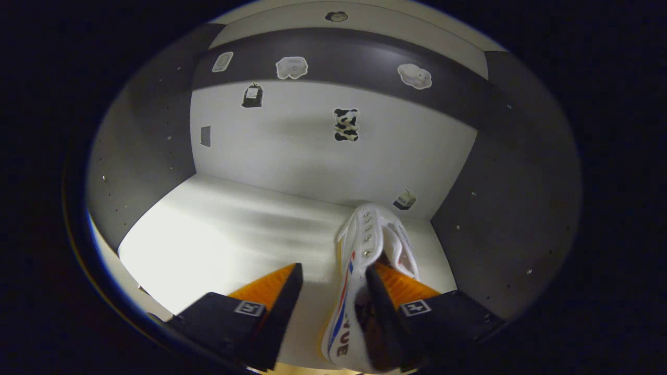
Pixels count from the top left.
Query: How far is the cabinet shelf near column 234, row 229 from me, looking through this camera? Give it in inches. Answer in JSON.
Result: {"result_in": 7.2}
Query: Please tell me the depth of the surface at column 365, row 158 as seen from the camera. Give it in inches. Answer in JSON.
Result: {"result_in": 9.0}
Query: Which is the far one, the surface at column 334, row 126 or the surface at column 209, row 171? Answer in JSON.
Result: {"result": "surface at column 209, row 171"}
Query: Please give distance of the surface at column 295, row 245 from the cabinet shelf near column 234, row 229. Give it in inches. Answer in JSON.
Result: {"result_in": 3.3}
Query: Is the surface at column 317, row 228 at a shallower depth than the surface at column 295, row 245? Answer in JSON.
Result: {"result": false}
